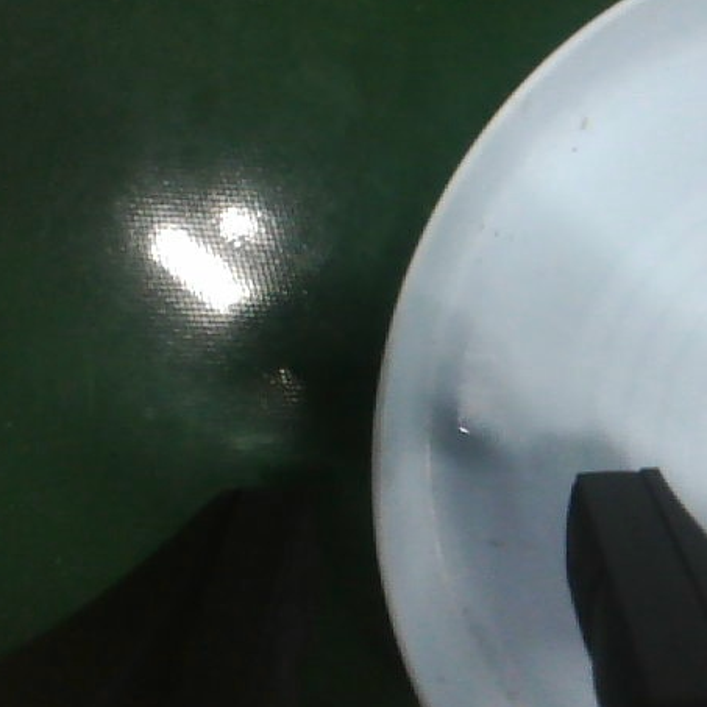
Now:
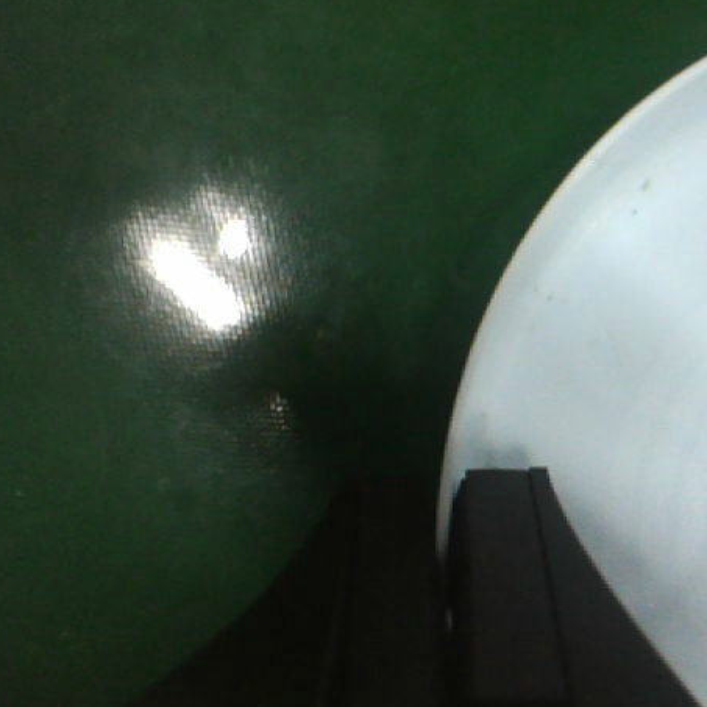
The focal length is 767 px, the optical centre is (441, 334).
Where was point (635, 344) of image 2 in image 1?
[585, 276]
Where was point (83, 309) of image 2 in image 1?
[77, 264]
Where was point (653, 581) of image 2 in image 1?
hidden
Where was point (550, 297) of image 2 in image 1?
[503, 235]
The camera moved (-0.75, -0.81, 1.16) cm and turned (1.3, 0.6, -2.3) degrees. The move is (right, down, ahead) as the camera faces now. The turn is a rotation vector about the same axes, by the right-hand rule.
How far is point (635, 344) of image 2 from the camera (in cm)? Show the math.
Match in image 1: (585, 276)
Lens distortion: small
With the camera's turn undone = (585, 276) rotated by (-1.3, -0.6, 2.3) degrees = (578, 299)
Shift in x = 578 - 635 = -57 px
Pixels from centre = 578 - 441 = 137 px
Depth = (focal length * move right - pixels from centre * move ahead) / shift = (767 * (-0.75) - 137 * 1.16) / (-57) = (-575.25 - 158.92) / (-57) = -734.17 / (-57) = 12.9 cm
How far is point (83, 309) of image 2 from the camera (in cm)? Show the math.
Match in image 1: (77, 264)
Lens distortion: small
With the camera's turn undone = (77, 264) rotated by (-1.3, -0.6, 2.3) degrees = (71, 266)
Shift in y = 266 - 309 = -43 px
Pixels from centre = 266 - 334 = -68 px
Depth = (focal length * move down - pixels from centre * move ahead) / shift = (767 * (-0.81) - (-68) * 1.16) / (-43) = (-621.27 - (-78.88)) / (-43) = -542.39 / (-43) = 12.6 cm
